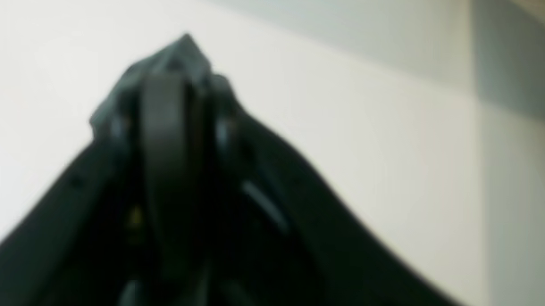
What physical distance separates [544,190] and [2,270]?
0.416 metres

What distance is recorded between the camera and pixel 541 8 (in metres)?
0.494

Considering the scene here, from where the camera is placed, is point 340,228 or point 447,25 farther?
point 447,25

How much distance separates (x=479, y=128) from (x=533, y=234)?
0.085m

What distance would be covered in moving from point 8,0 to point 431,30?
0.334 metres

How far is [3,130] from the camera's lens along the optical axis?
275 mm

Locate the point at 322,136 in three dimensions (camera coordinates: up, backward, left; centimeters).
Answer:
(1.2, -35.5, -3.4)

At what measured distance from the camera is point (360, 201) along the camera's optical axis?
345 millimetres

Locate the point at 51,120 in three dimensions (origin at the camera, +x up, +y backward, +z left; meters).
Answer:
(0.020, -0.288, 0.138)

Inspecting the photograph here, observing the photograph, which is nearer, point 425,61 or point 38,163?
point 38,163

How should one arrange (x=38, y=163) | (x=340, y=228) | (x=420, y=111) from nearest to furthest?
(x=340, y=228), (x=38, y=163), (x=420, y=111)

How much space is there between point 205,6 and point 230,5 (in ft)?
0.068

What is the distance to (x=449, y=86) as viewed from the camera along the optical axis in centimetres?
41.5

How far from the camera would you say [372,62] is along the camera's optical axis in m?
0.398

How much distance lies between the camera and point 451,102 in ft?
1.340

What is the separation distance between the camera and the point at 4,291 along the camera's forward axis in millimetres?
57

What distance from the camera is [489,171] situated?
1.290 ft

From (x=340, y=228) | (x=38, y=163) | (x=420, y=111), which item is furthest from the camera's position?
(x=420, y=111)

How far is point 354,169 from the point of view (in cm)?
35.3

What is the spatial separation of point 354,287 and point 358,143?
303 millimetres

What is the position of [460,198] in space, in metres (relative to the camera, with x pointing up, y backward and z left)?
(-0.032, -0.374, -0.131)

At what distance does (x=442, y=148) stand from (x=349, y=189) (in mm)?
88

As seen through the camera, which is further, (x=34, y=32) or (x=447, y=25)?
(x=447, y=25)
